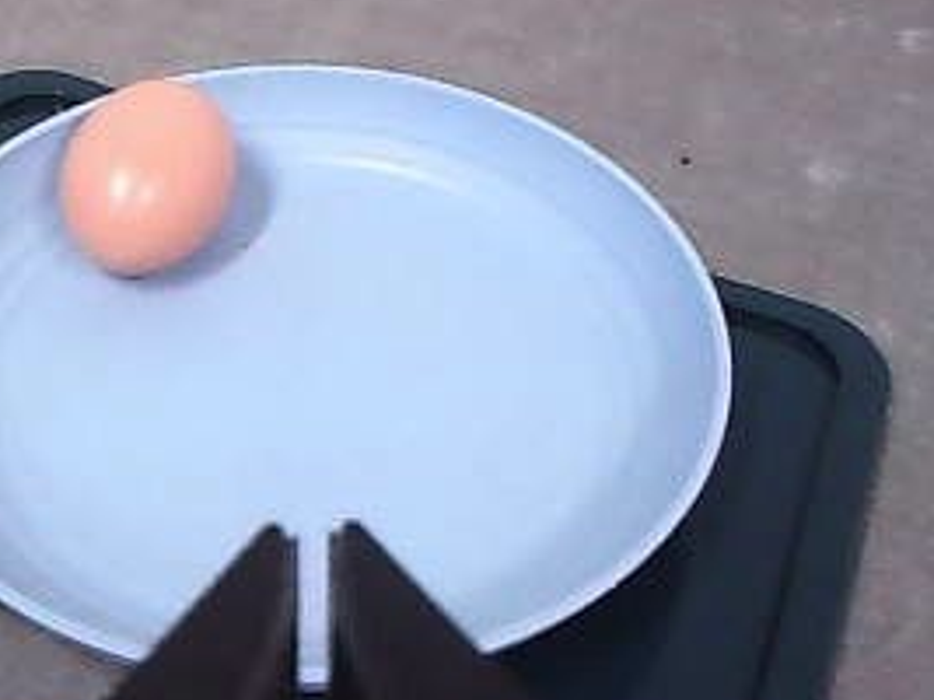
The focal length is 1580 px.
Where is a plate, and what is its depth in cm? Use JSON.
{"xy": [442, 334], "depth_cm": 39.8}
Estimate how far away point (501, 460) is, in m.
0.368
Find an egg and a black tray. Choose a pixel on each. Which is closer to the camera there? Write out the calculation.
Egg: pixel (148, 169), depth ≈ 39.2 cm
Black tray: pixel (690, 670), depth ≈ 33.4 cm
Depths: 33.4 < 39.2
Answer: black tray
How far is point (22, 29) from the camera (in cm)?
50.9
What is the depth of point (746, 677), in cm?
33.3
